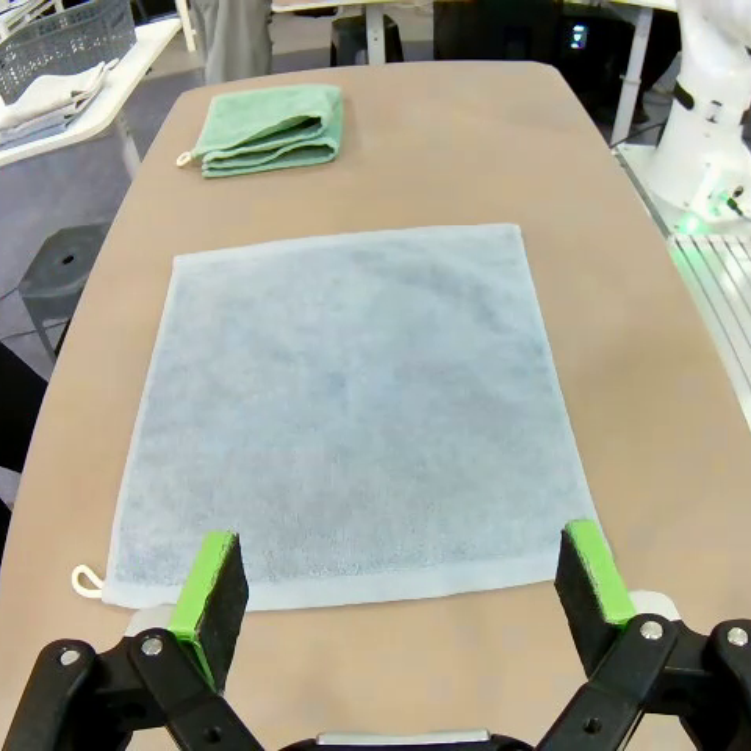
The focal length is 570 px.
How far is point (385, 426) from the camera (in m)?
0.415
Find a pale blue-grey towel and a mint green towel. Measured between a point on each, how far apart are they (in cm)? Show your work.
Pale blue-grey towel: at (344, 409), depth ~ 42.5 cm
Mint green towel: at (271, 129), depth ~ 60.7 cm
Offset in the image plane ~ 33.7 cm
Depth offset = 60.7 - 42.5 = 18.2 cm
Total distance = sqrt(offset in the image plane**2 + depth offset**2) = sqrt(33.7**2 + 18.2**2) = 38.3 cm
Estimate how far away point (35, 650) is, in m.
0.314
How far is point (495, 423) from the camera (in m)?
0.414
